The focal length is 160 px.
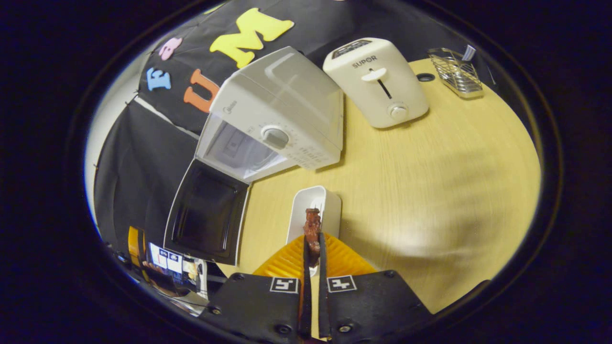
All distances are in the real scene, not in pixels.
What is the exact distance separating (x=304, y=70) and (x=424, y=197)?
31.9 centimetres

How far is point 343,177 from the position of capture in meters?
0.26

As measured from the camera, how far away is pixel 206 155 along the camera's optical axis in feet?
1.33

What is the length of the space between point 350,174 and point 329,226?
0.368 ft

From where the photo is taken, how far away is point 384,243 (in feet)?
0.52

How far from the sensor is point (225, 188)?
0.46 metres

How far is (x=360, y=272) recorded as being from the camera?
0.07 metres

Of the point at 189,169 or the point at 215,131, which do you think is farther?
the point at 189,169

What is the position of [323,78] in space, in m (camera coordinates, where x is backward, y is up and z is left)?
(-0.284, 0.254, -0.036)

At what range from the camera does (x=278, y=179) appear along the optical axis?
16.54 inches

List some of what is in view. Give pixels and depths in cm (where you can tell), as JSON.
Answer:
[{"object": "table", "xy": [430, 181], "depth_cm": 15.5}, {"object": "white microwave", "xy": [282, 110], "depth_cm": 17.9}, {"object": "small wire basket", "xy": [455, 71]}, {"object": "cream toaster", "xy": [377, 81], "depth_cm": 15.3}, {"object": "white oblong dish", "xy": [331, 213], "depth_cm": 19.8}]

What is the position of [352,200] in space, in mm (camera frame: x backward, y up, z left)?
(-227, -45, -70)

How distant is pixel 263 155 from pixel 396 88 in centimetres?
36.8

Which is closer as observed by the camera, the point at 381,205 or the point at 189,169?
the point at 381,205

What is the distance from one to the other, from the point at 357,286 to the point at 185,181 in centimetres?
49.9

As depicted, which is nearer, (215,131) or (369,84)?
(369,84)

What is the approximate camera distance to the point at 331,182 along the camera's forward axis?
0.904ft

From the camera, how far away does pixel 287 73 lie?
0.19 meters
